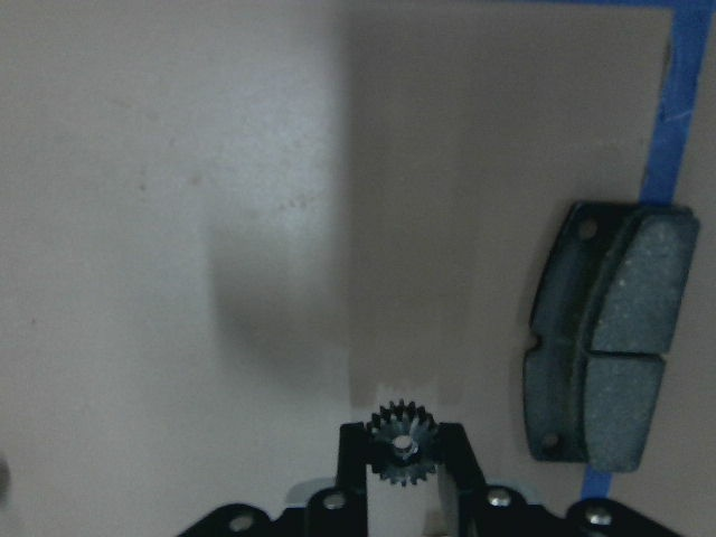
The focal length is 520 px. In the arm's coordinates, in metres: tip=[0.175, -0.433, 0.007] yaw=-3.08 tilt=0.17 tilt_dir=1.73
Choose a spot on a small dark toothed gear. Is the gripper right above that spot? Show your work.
Small dark toothed gear: at (404, 431)
Spot straight below the gripper: (401, 456)
Gap right in the picture ≈ 0.001 m
Gap up in the picture ≈ 0.013 m
Picture right, in the arm's axes = (cos(yaw), sin(yaw)) = (cos(-3.08), sin(-3.08)) = (-0.998, -0.062)
Picture up, in the arm's axes = (-sin(yaw), cos(yaw)) = (0.062, -0.998)
Move = gap right · picture right + gap up · picture up = 0.001 · (-0.998, -0.062) + 0.013 · (0.062, -0.998) = (0.000, -0.013) m
New position = tip + move = (0.175, -0.433) + (0.000, -0.013) = (0.175, -0.446) m
Distance to move = √(0.000² + (-0.013)²) = 0.013 m
Lined up (within 0.02 m)? 0.013 < 0.02, so yes
